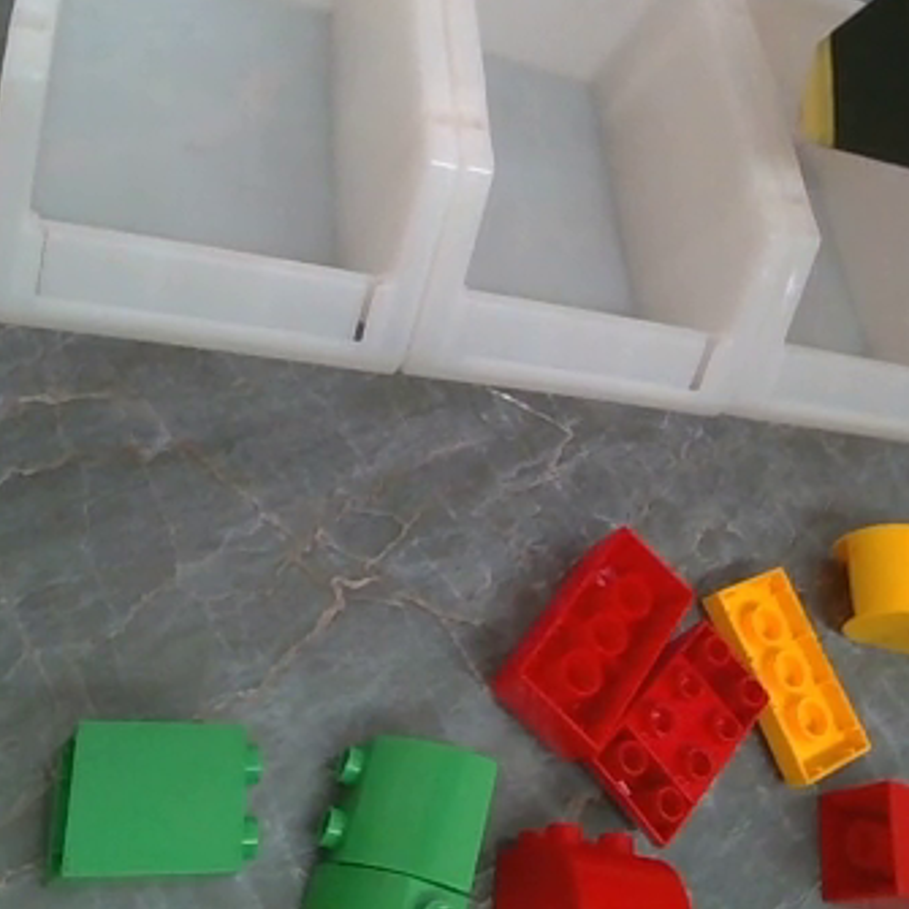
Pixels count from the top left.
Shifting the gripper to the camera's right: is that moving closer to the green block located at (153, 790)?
no
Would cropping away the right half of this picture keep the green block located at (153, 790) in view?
yes
